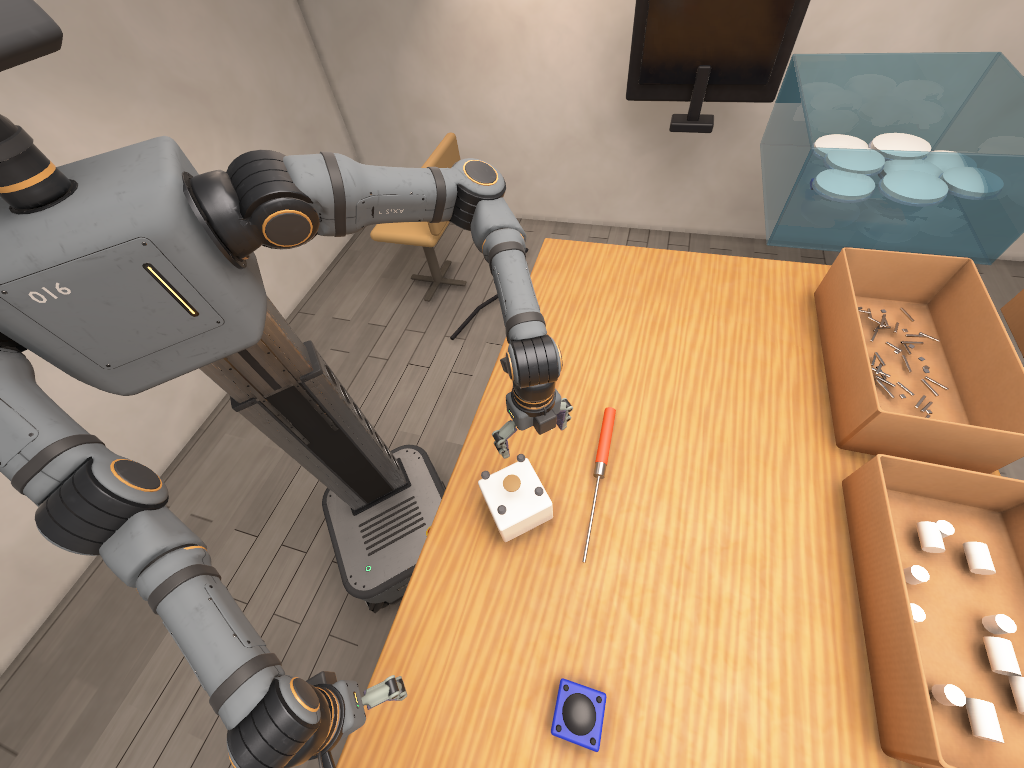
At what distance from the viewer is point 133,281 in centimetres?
50.6

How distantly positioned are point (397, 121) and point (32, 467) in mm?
2692

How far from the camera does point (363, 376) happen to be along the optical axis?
7.159 feet

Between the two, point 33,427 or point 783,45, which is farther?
point 783,45

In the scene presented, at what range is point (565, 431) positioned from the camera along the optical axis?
1047mm

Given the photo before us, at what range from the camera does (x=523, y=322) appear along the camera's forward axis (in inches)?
22.71

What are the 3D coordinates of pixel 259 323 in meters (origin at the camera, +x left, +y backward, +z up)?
(0.377, -0.630, 0.090)

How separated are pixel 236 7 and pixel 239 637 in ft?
8.625

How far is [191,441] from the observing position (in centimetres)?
204.9

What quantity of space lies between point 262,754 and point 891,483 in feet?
3.680

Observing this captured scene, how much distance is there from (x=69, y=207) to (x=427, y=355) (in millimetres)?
1763

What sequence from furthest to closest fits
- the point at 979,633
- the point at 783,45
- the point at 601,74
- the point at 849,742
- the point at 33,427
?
the point at 601,74 → the point at 783,45 → the point at 979,633 → the point at 849,742 → the point at 33,427

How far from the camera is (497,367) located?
1.185 m

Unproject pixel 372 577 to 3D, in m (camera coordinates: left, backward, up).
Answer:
(0.450, -1.362, -0.625)

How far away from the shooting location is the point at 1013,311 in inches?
42.63

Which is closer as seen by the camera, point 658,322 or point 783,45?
point 658,322

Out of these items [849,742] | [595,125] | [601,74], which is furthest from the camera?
[595,125]

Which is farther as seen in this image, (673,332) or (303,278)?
(303,278)

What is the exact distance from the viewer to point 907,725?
0.620m

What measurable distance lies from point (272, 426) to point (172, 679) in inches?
46.69

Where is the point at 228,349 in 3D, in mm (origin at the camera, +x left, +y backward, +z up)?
(421, -627, 51)

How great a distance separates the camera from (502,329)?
227.9 cm

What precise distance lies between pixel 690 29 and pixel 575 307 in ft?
4.130
